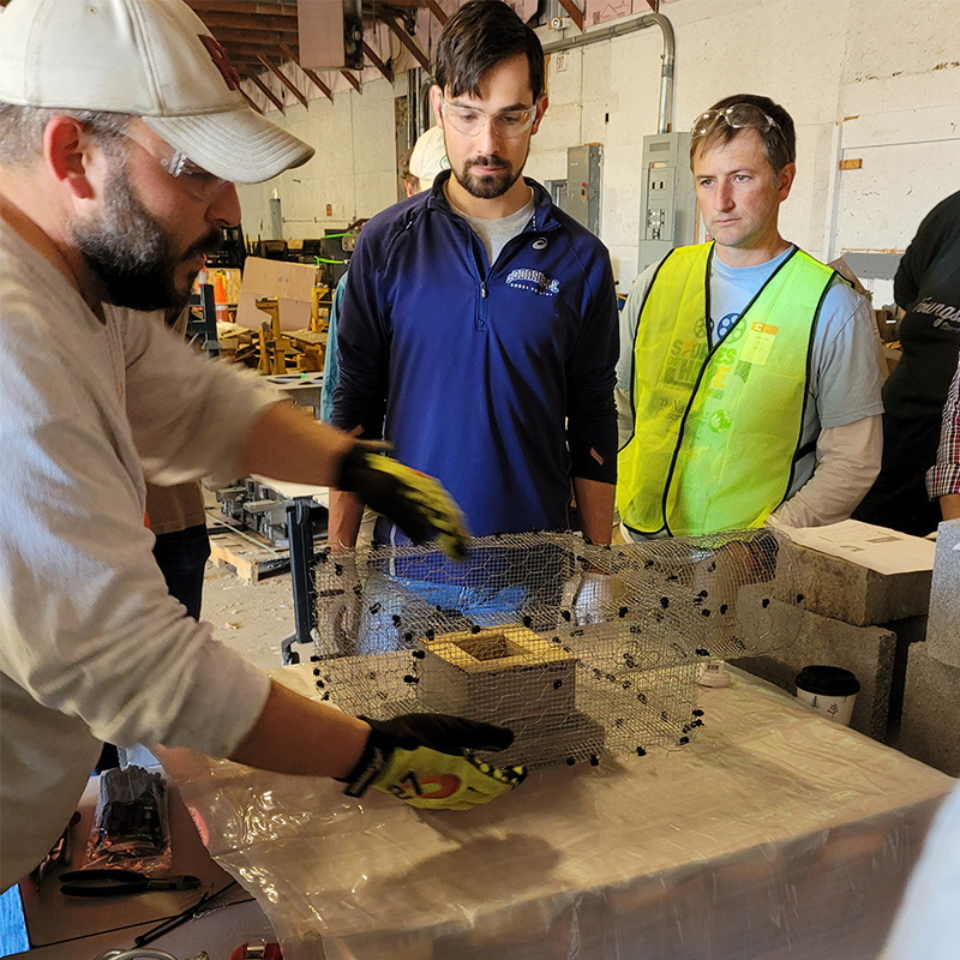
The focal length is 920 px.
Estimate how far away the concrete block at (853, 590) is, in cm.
152.2
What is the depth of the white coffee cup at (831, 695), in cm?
139.9
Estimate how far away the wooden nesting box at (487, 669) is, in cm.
115.5
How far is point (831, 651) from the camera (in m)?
1.51
